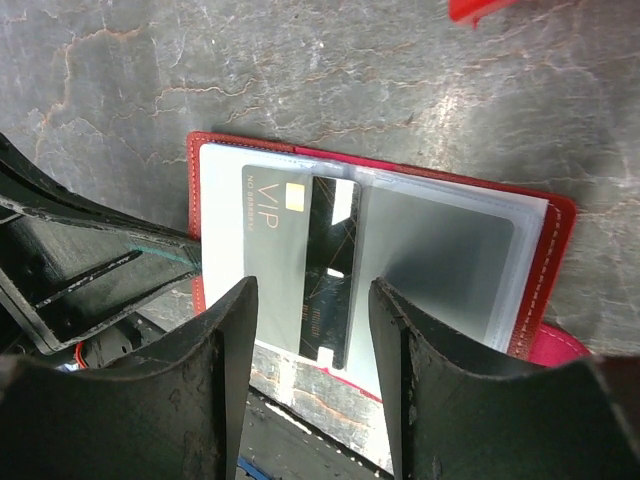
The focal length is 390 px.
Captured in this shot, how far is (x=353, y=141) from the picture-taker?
0.149 meters

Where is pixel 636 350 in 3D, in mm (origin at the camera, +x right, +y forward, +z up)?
(95, 116, -33)

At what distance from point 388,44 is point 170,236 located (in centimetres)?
13.2

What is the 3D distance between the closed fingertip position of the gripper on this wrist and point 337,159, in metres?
0.051

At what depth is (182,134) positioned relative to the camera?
20.3 cm

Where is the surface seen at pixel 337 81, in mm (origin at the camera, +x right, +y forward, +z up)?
(7, 146, 60)

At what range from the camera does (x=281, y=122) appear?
0.166 metres

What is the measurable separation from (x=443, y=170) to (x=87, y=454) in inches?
4.84

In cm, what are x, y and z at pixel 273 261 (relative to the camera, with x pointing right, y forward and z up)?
(-2.0, 17.4, -0.9)

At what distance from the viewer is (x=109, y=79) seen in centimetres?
22.5

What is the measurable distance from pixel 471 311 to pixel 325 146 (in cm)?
8.3

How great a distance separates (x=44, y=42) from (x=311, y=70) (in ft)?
0.701

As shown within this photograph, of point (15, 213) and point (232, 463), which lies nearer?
point (232, 463)

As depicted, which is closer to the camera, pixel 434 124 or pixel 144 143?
pixel 434 124

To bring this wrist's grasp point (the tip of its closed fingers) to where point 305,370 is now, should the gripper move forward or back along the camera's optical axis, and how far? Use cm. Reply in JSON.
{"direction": "forward", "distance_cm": 5.1}

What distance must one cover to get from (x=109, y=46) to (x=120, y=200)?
0.091 metres

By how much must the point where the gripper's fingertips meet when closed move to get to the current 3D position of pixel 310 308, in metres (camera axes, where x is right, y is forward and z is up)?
(-0.001, 0.022, -0.012)

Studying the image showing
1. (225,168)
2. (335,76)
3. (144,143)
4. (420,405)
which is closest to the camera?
(420,405)

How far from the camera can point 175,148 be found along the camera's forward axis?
20.9 cm

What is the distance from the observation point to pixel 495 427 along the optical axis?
0.052 m

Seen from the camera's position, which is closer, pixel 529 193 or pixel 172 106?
pixel 529 193

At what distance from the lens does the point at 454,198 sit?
0.128m

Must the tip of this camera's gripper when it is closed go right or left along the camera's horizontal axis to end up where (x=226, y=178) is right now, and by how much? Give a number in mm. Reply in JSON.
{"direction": "left", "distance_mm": 38}

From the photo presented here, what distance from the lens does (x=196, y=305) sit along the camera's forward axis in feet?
0.713

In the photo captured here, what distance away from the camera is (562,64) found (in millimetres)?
108

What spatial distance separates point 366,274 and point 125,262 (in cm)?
11.7

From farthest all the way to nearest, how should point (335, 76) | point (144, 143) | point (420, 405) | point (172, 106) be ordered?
point (144, 143) > point (172, 106) > point (335, 76) > point (420, 405)
